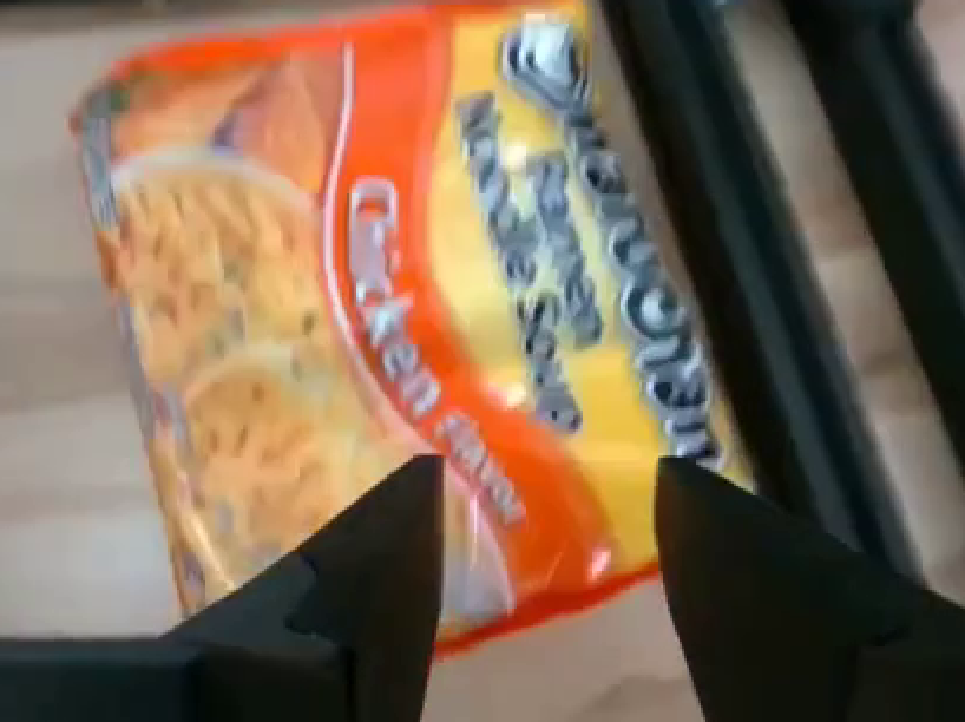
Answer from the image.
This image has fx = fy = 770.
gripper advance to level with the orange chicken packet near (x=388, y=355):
25 millimetres
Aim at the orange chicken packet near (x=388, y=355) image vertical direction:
up
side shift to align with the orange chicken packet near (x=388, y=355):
26 millimetres to the left
